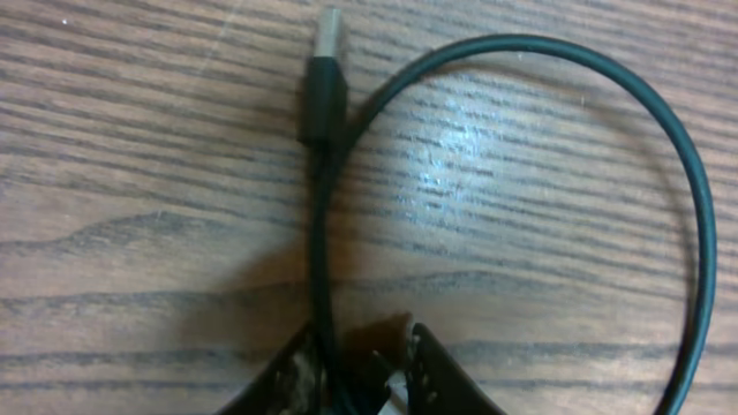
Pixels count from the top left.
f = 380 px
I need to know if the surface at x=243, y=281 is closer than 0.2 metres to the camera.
yes

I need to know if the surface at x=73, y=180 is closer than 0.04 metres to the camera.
no

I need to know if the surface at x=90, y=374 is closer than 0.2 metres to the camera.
yes

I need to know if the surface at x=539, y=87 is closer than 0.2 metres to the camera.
yes

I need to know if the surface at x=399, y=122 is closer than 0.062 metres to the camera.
no

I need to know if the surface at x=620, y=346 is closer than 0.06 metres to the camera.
no

